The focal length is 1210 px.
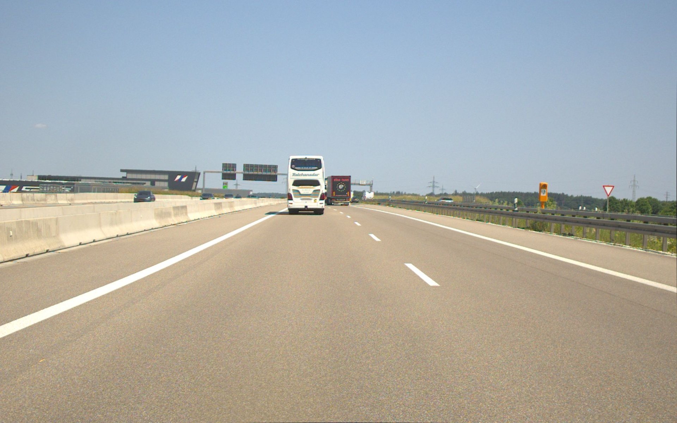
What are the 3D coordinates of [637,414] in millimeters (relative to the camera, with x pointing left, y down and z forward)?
(-2099, 1435, 8408)

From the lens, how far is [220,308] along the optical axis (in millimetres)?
15669

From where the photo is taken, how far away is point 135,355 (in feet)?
36.9

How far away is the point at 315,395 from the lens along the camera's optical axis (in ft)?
30.0

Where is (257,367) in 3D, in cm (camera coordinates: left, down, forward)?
(68, 138, 1049)

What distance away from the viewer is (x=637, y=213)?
1533 inches

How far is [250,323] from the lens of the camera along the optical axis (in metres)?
13.9

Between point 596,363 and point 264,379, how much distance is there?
314 centimetres

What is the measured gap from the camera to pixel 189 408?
8.57 metres

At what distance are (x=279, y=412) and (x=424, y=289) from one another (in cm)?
1070

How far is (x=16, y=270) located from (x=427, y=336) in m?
12.1

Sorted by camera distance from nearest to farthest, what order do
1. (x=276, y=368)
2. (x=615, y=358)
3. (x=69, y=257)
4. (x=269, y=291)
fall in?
(x=276, y=368)
(x=615, y=358)
(x=269, y=291)
(x=69, y=257)

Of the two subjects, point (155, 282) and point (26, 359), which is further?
point (155, 282)

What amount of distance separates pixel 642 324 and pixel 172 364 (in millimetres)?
6191

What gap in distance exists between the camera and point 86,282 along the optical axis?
65.0ft

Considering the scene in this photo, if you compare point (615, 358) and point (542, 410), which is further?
point (615, 358)

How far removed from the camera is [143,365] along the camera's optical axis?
10583 mm

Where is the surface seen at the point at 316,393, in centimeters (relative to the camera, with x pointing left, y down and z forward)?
(15, 141, 915)

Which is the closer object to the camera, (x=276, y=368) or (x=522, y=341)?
(x=276, y=368)

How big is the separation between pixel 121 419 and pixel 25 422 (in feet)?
2.13

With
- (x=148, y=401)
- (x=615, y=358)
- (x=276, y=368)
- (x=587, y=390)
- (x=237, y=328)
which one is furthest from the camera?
(x=237, y=328)

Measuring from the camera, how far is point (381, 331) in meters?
13.3

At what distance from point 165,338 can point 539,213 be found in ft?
136
